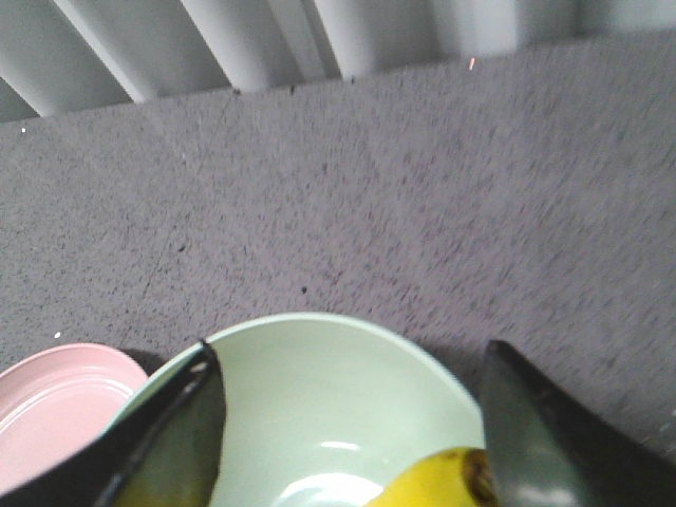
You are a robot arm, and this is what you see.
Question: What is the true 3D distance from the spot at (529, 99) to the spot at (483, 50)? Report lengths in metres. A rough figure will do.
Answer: Estimated: 0.09 m.

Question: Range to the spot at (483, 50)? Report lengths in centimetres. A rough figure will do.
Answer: Roughly 47 cm.

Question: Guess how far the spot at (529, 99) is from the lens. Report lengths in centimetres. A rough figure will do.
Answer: The camera is 41 cm from the spot at (529, 99).

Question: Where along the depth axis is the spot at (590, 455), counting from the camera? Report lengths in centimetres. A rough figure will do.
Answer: Its depth is about 7 cm.

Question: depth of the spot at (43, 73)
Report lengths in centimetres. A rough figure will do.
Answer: Looks like 62 cm.

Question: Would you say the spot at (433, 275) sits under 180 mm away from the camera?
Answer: nope

